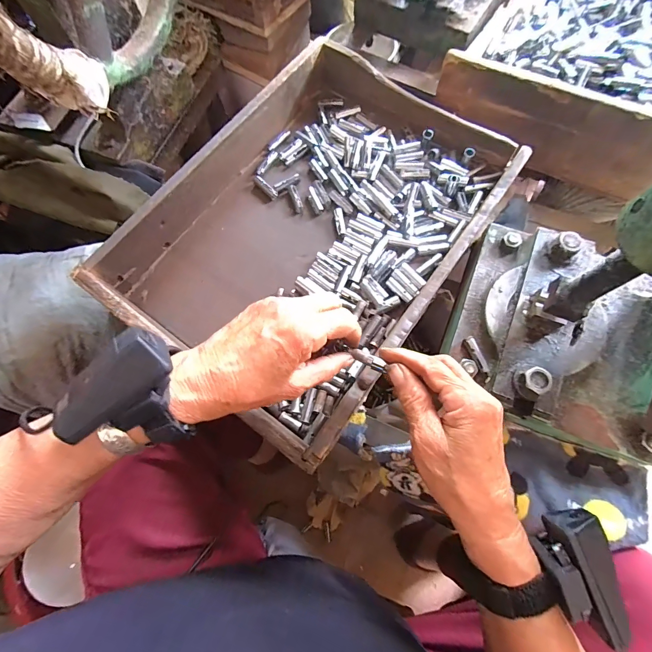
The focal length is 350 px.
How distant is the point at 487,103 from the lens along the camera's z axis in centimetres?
49.3

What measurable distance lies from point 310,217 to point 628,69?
449 mm

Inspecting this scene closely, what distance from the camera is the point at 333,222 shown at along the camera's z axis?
0.46 m

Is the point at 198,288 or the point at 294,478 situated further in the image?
the point at 294,478

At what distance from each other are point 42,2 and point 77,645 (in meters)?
0.60

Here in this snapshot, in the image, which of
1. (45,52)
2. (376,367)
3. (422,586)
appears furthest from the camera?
(422,586)

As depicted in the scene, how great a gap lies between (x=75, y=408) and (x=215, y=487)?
0.25 m

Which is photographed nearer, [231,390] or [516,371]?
[231,390]

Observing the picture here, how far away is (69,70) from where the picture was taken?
1.194 ft

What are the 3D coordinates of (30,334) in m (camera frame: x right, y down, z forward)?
(-0.356, 0.010, 0.421)

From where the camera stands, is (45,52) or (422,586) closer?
(45,52)

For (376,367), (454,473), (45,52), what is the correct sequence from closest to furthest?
(454,473) → (376,367) → (45,52)

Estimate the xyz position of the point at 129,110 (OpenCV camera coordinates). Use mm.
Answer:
(-290, -318, 515)

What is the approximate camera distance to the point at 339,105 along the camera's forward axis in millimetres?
520

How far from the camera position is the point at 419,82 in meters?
0.62

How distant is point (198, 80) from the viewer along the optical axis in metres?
0.64

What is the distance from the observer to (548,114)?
449 mm

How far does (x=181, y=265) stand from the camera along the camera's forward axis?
1.475 ft

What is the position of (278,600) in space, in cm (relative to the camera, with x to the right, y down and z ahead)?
(-3.6, 20.5, 26.1)

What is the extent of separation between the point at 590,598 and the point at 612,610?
13 mm

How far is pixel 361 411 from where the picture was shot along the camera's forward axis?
40.3 cm

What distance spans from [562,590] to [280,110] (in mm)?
573

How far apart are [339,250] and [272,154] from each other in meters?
0.18
